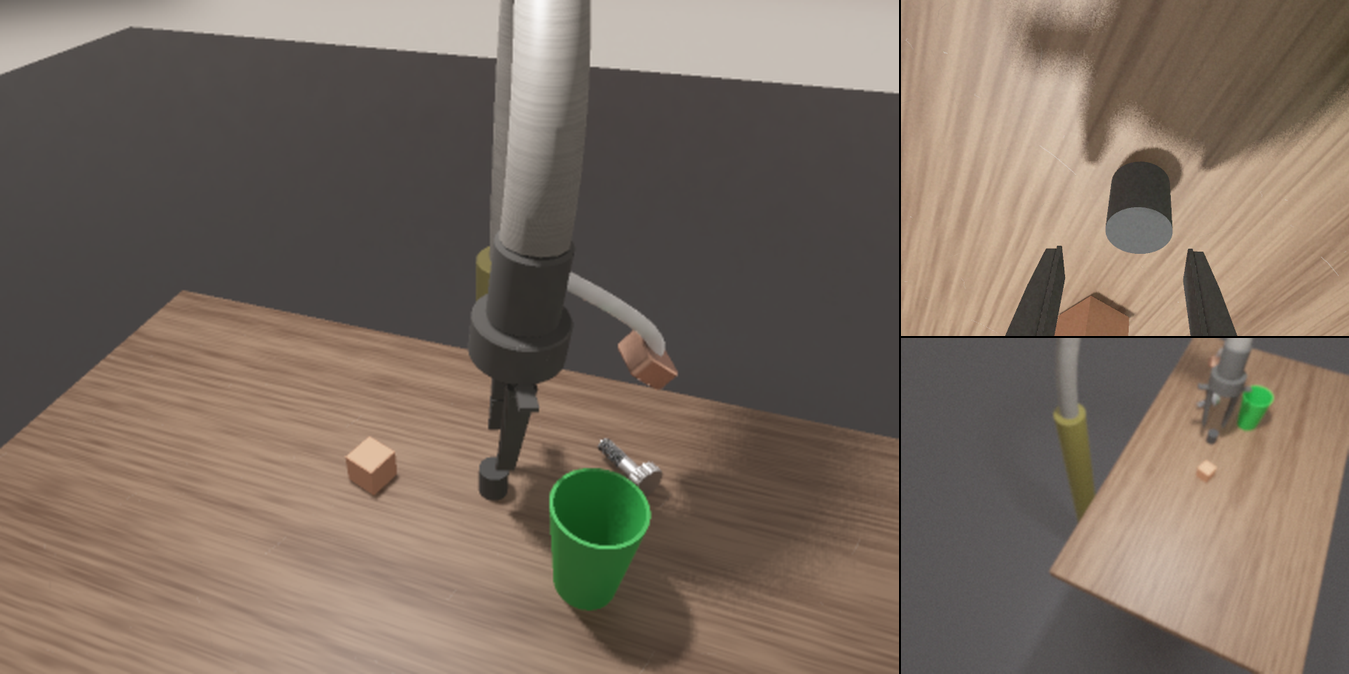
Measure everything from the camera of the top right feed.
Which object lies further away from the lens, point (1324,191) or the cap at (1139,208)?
point (1324,191)
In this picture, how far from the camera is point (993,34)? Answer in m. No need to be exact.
0.15
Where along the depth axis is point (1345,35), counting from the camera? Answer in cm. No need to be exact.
14
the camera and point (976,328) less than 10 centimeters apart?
No
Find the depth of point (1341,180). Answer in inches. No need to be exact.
7
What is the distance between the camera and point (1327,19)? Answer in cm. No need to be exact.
14
